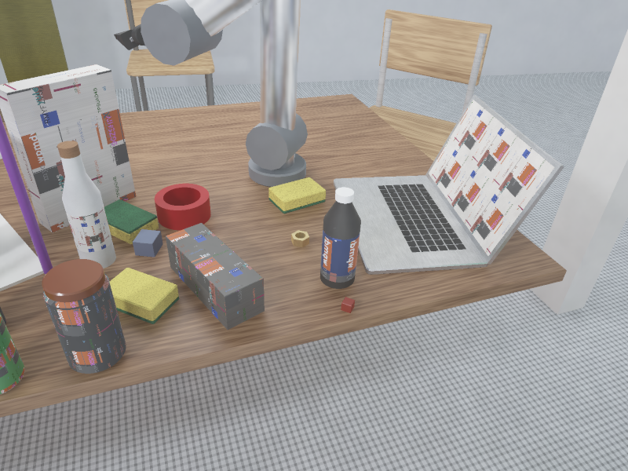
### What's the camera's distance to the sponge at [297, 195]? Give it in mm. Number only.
1059

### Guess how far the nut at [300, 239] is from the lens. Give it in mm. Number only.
948

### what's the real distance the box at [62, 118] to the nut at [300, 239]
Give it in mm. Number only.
492

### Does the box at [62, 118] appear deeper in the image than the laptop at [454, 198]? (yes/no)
No

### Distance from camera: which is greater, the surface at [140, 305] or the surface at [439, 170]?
surface at [439, 170]

